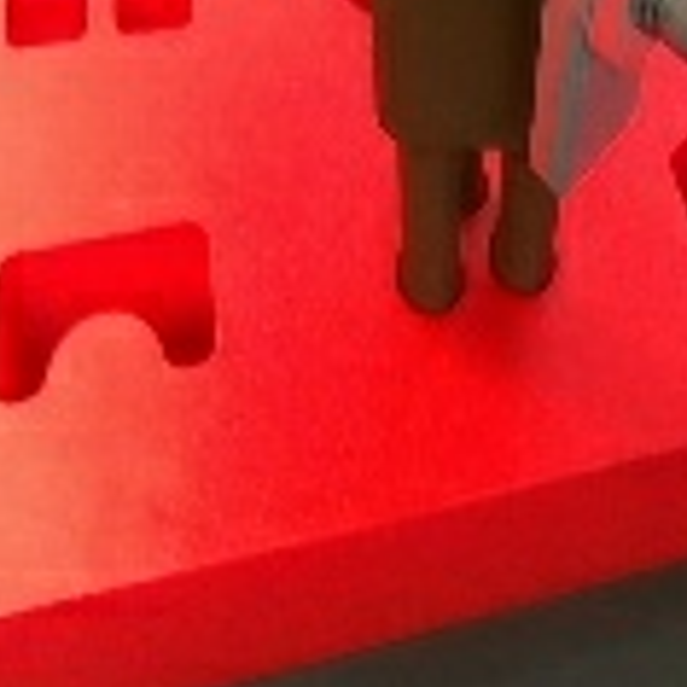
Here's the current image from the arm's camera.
<question>Quick one: depth of the surface at (538,119)?</question>
<answer>14.0 cm</answer>
<question>How far away does the surface at (643,235) sit from the point where this was shot?</question>
<answer>19.4 cm</answer>
<question>At what distance from the camera does the surface at (101,148) appear?</question>
<answer>20.0 cm</answer>
<question>Tell me the distance from the viewpoint to the surface at (509,229).</question>
<answer>17.8 cm</answer>
<question>Estimate, in the real 3D scene, the distance from the surface at (643,235) to the surface at (427,241).</question>
<answer>5.3 cm</answer>
